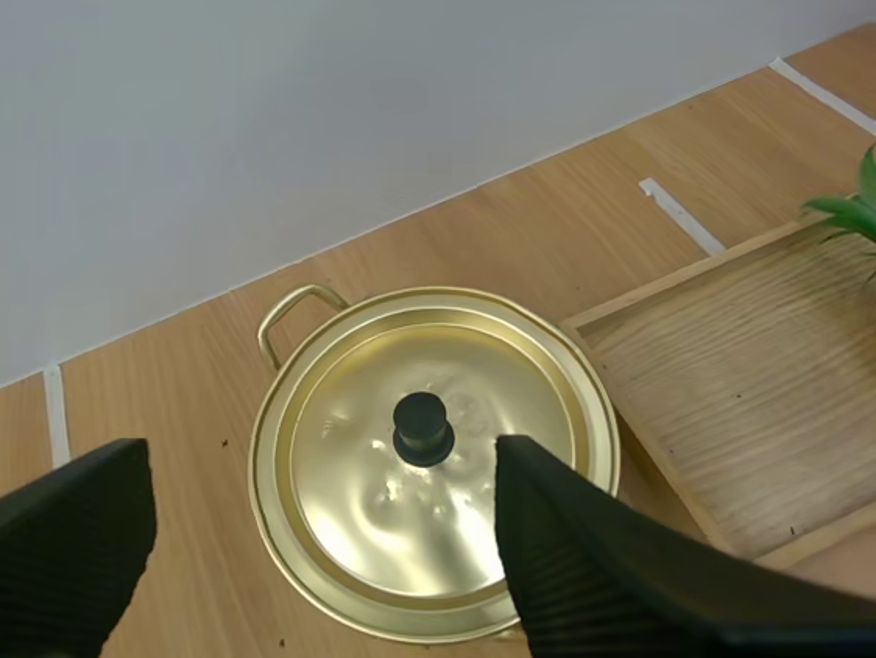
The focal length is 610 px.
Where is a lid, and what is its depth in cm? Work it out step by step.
Location: (393, 518)
Edges: (313, 603), (538, 316)
Apparent size = sqrt((538 - 313)^2 + (603 - 316)^2) = 365 px
Real size: about 16.9 cm
Depth = focal length * real size / apparent size = 610 * 16.9 / 365 = 28.2 cm
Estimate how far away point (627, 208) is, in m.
0.44
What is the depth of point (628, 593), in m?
0.06
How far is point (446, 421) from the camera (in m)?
0.26
